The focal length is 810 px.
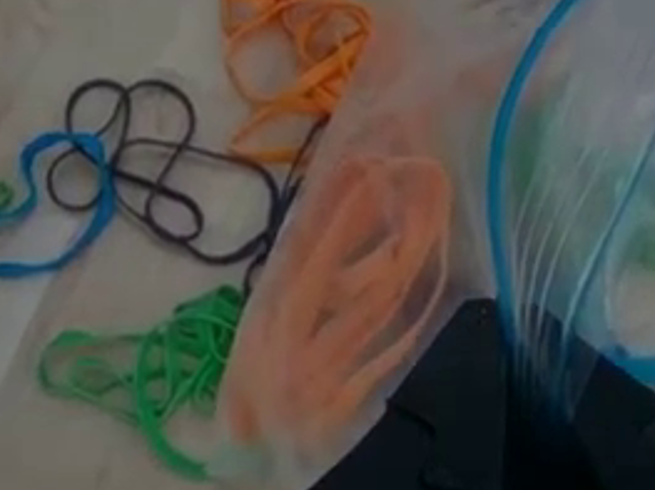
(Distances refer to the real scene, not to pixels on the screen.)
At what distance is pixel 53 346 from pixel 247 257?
0.08m

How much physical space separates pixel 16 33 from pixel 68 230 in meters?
0.09

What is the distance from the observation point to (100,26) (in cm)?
35.0

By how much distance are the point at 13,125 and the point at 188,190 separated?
7.1 cm

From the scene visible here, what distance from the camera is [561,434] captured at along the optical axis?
70 millimetres

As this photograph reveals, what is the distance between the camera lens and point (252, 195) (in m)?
0.34

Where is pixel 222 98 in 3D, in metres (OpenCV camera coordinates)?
(-0.044, -0.063, 0.352)

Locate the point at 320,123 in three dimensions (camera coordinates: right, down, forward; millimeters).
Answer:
(-2, -54, 354)

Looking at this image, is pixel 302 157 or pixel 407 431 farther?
pixel 302 157

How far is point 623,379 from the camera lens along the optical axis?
3.00 inches

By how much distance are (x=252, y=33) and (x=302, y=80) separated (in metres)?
0.03

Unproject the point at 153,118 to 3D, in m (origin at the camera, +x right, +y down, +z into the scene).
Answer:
(-0.071, -0.053, 0.344)

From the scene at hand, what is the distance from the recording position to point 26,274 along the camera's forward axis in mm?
317

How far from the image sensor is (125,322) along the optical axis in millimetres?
320

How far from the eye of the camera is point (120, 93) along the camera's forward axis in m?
0.34

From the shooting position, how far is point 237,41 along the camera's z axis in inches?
14.19

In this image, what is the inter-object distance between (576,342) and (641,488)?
30 mm

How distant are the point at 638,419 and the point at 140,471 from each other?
10.40 inches

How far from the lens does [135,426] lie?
0.31m
